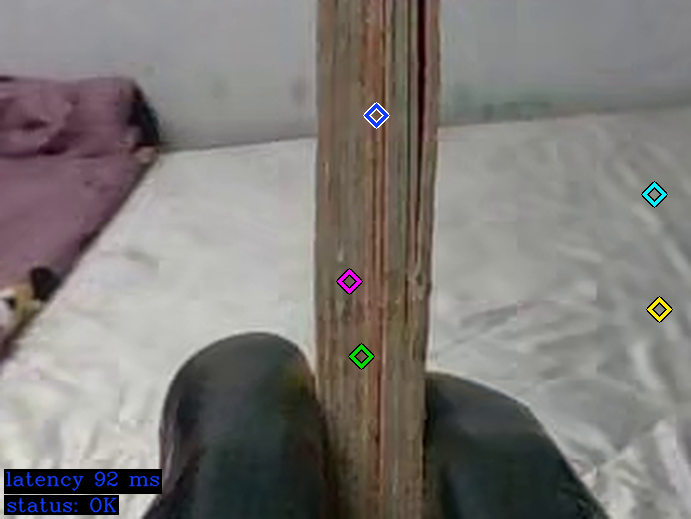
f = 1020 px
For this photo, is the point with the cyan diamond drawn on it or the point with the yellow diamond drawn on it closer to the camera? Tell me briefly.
The point with the yellow diamond drawn on it, I think.

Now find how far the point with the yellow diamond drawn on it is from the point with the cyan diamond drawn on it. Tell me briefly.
Roughly 26.5 cm in a straight line.

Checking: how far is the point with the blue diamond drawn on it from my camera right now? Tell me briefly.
Somewhere near 8.1 cm.

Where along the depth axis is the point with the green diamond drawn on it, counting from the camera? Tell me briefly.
Around 8.1 cm.

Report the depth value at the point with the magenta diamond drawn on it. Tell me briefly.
Depth: 8.3 cm.

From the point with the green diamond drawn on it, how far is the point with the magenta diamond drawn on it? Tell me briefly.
approx 0.6 cm

